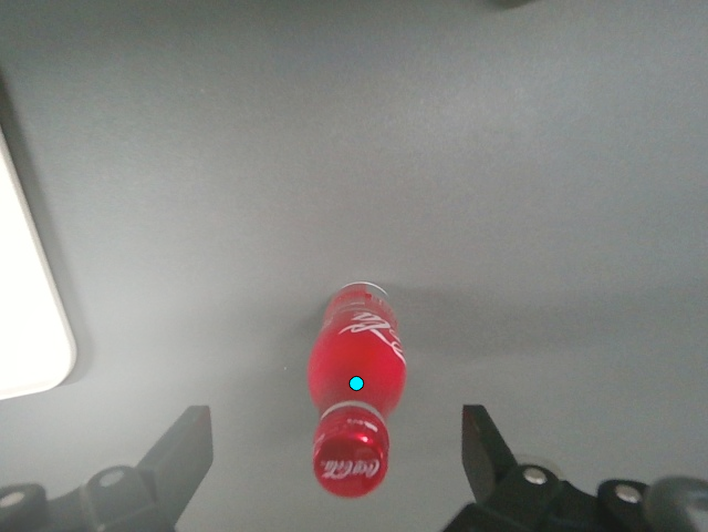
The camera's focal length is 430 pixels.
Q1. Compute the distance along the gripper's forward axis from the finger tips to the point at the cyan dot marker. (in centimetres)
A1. 3.1

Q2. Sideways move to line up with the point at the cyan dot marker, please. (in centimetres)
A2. right by 0.9

